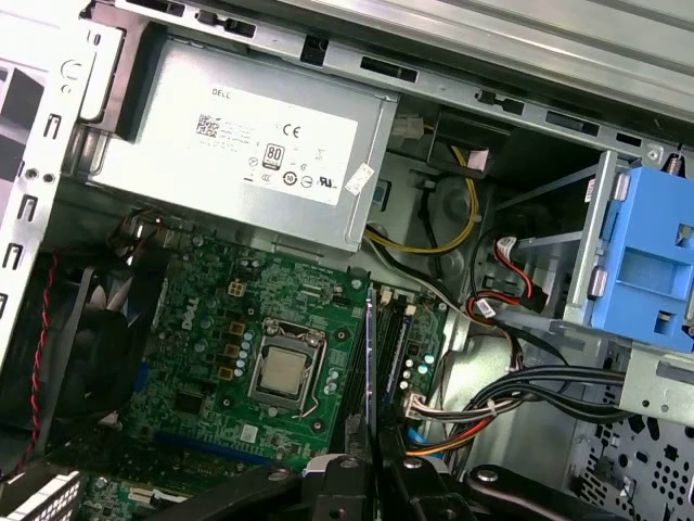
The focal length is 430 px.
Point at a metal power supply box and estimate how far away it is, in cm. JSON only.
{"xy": [256, 141], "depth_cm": 20.6}
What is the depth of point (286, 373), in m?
0.339
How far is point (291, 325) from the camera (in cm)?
34.3
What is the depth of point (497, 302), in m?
0.306
